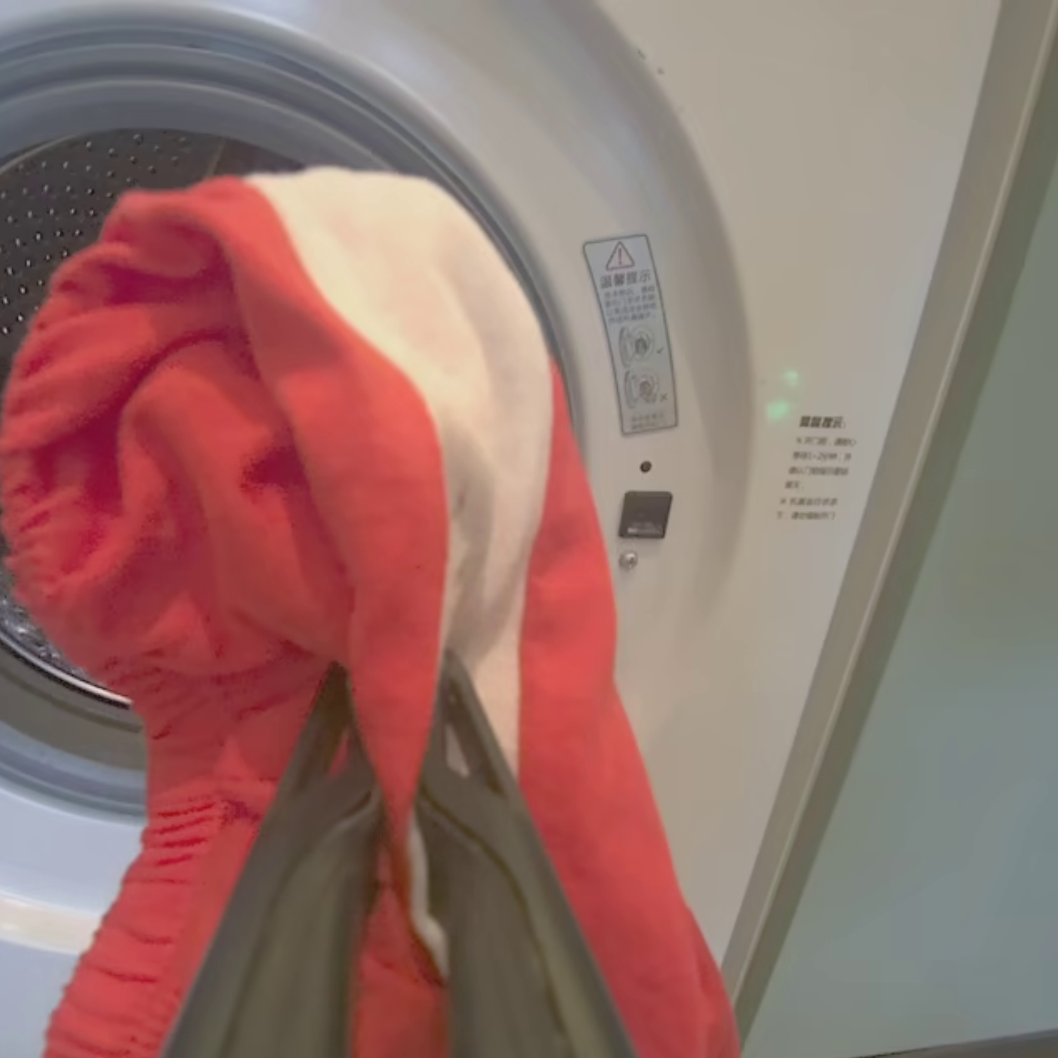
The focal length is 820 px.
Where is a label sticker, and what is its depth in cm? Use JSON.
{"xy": [620, 260], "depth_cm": 31.6}
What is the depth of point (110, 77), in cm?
27.3
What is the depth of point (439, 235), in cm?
9.7
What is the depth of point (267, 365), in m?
0.088
